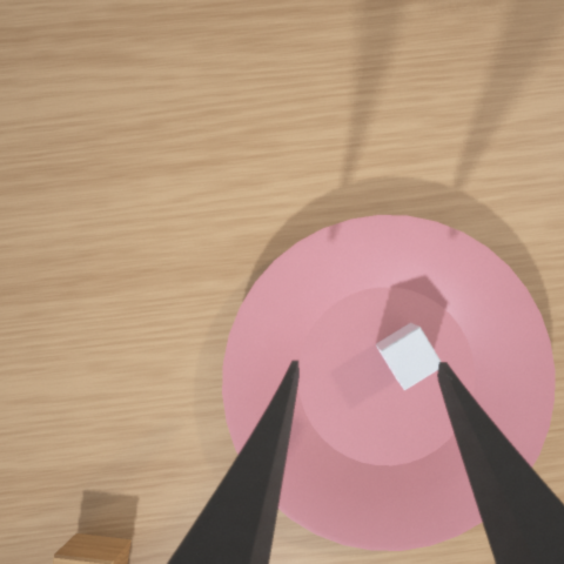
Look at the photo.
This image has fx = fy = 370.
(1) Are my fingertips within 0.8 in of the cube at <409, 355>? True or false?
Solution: False
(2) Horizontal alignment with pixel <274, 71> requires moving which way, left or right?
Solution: Hmm, left.
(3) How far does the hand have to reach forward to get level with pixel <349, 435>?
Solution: Pixel <349, 435>: 2.9 cm.
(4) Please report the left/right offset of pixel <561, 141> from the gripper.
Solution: Close to 11.5 cm to the right.
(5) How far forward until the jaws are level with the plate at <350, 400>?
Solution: The plate at <350, 400> is 3.7 cm ahead.
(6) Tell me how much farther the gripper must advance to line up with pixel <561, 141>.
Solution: 10.5 cm.
